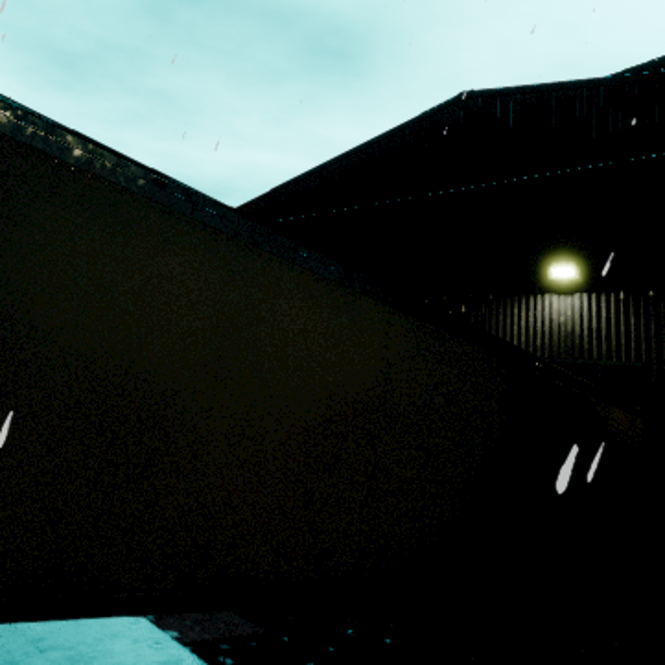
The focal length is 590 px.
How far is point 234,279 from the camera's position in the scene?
4.57 metres

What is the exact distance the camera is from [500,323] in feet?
45.0

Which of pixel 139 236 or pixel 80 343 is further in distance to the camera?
pixel 139 236

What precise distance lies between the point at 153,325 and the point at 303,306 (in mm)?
1490

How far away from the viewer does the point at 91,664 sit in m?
5.52

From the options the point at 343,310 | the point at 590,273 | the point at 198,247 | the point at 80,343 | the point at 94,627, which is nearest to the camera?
the point at 80,343

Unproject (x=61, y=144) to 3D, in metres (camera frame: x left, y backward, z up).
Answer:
(1.73, -3.46, 1.20)

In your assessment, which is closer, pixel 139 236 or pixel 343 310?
pixel 139 236

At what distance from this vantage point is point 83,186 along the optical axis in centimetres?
360

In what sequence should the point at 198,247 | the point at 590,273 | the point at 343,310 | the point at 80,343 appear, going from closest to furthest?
1. the point at 80,343
2. the point at 198,247
3. the point at 343,310
4. the point at 590,273

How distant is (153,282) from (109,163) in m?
0.88

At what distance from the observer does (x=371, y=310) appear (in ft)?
19.2

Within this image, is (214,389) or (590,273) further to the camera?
(590,273)

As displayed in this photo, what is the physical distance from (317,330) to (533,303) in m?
9.14

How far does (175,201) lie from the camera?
4120mm

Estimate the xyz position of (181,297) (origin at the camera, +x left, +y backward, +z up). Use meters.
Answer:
(1.10, -4.21, 0.27)

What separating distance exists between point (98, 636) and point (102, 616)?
8.58 feet

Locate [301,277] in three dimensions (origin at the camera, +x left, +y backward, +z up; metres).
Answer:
(0.28, -5.13, 0.50)

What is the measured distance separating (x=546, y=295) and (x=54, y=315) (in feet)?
37.6

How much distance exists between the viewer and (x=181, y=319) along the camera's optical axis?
13.8 feet

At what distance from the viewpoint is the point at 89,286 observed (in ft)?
12.1

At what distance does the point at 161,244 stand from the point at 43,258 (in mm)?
855

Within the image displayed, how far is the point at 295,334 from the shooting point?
16.7ft
